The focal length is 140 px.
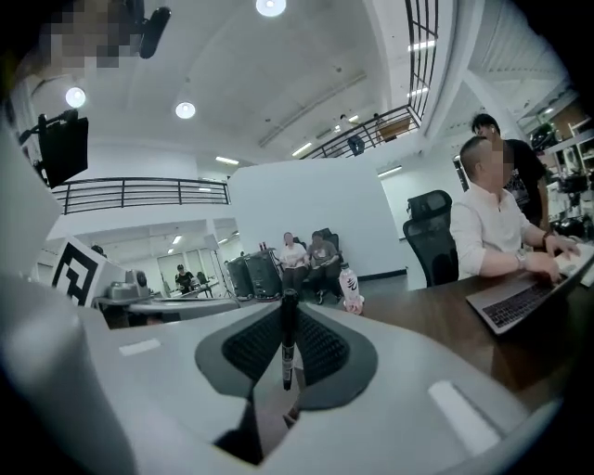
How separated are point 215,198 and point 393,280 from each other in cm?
459.9

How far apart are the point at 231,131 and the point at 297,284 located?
5.976m

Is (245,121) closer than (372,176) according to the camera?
No

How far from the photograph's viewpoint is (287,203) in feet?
9.344

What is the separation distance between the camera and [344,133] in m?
3.267

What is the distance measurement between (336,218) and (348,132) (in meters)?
2.734

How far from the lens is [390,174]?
3.592 m

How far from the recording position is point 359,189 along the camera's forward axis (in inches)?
85.14

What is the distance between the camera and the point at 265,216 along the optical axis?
123.77 inches

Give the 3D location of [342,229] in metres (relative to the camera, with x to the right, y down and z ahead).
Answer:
(0.809, -0.067, 2.364)

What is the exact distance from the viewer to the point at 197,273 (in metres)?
5.472

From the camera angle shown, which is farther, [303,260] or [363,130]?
[363,130]

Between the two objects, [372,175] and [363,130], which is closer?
[372,175]

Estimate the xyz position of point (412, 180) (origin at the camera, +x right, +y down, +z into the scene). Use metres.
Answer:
(3.442, -1.561, 3.269)

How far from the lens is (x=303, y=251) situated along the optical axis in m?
2.574

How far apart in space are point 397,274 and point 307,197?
207.7 centimetres

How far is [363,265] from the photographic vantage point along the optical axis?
7.289 feet
